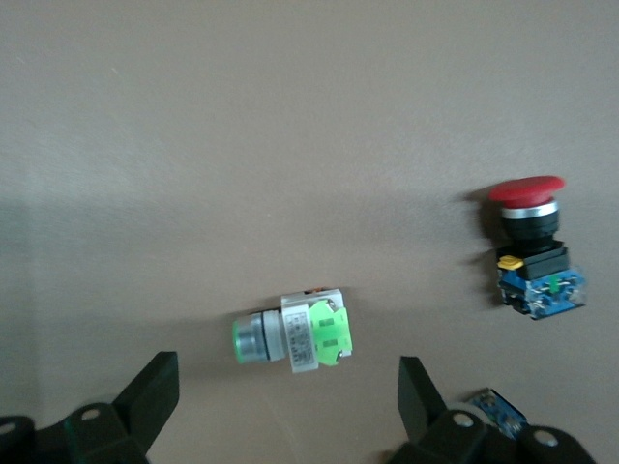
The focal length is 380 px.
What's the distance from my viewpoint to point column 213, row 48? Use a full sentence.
As far as I can tell, point column 213, row 48 is 8.2 inches from the camera.
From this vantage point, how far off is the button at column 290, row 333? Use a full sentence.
The button at column 290, row 333 sits 7.8 inches from the camera.
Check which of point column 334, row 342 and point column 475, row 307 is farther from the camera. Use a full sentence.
From the camera's viewpoint, the farther of point column 334, row 342 and point column 475, row 307 is point column 475, row 307.
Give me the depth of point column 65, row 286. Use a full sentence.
Looking through the camera, point column 65, row 286 is about 8.4 inches away.
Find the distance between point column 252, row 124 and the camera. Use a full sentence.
The camera is separated from point column 252, row 124 by 8.4 inches.
